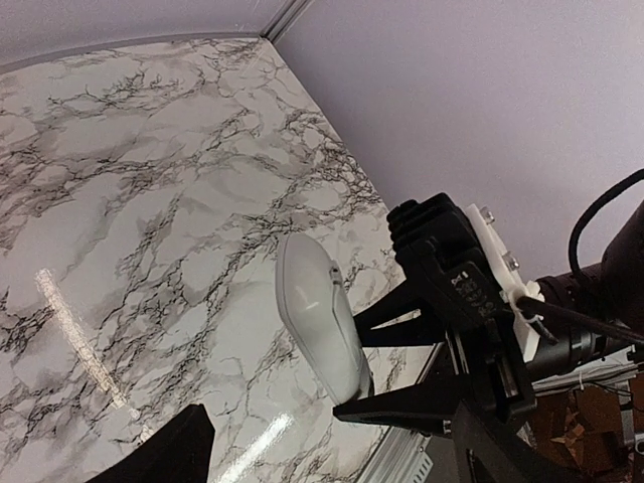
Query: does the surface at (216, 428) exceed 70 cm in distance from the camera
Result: No
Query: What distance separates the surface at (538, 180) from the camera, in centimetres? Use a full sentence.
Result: The estimated depth of the surface at (538, 180) from the camera is 50.4 cm.
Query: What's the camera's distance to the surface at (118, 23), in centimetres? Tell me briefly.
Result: The camera depth at the surface at (118, 23) is 36.8 cm.
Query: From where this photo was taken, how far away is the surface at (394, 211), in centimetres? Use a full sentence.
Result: Seen from the camera, the surface at (394, 211) lies at a depth of 12.0 cm.
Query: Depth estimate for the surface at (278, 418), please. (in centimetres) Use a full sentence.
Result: The z-distance from the camera to the surface at (278, 418) is 35.8 cm.
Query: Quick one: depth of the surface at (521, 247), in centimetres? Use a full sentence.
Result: The camera sees the surface at (521, 247) at a depth of 56.8 cm.
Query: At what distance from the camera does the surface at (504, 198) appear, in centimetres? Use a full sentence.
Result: The surface at (504, 198) has a depth from the camera of 55.2 cm.
